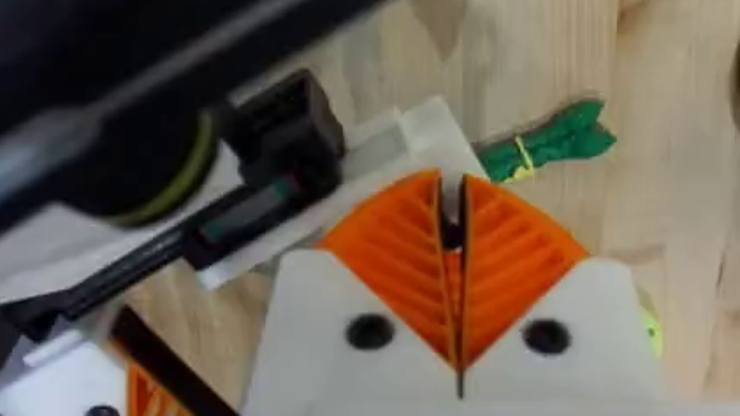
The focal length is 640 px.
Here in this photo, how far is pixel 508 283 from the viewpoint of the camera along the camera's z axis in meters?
0.158

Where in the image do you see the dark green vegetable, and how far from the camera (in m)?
[549,141], 0.367 m

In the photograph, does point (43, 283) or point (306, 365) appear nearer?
point (306, 365)

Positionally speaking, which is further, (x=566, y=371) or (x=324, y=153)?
(x=324, y=153)

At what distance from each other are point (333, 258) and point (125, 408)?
112 millimetres

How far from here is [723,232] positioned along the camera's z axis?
1.376 feet

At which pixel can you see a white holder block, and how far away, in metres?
[67, 399], 0.222 metres

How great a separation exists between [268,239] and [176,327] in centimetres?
27.3

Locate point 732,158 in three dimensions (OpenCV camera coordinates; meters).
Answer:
(0.236, -0.032, 0.395)

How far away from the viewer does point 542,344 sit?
14.3cm

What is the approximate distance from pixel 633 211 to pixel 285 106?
29.2 cm

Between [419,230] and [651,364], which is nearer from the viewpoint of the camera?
[651,364]

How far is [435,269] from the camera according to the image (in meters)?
0.166

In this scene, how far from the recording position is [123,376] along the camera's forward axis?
22.3 cm

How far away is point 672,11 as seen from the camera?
351 millimetres

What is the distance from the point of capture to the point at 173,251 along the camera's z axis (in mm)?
186

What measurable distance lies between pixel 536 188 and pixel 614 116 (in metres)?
0.065

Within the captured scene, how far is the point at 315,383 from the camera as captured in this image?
131mm

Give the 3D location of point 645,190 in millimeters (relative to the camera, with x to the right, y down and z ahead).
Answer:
(179, -11, 402)
